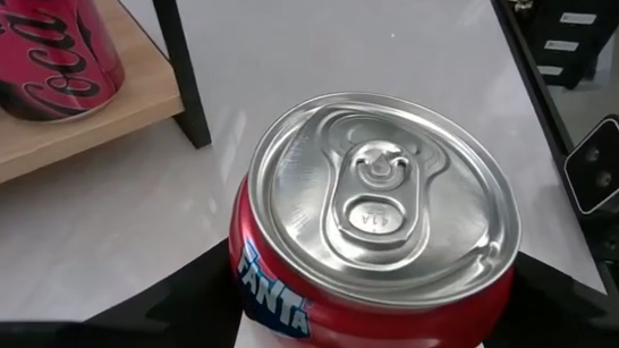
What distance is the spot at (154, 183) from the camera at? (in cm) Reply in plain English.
The depth is 23.1 centimetres.
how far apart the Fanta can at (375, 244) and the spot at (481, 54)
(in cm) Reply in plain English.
Looks like 33.6 centimetres.
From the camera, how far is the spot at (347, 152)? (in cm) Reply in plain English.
Estimated at 8.0 centimetres.
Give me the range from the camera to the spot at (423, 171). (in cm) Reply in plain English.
Looks like 7.8 centimetres.
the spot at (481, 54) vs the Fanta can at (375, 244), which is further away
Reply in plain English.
Looks like the spot at (481, 54).
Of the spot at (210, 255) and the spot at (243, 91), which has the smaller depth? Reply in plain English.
The spot at (210, 255) is in front.
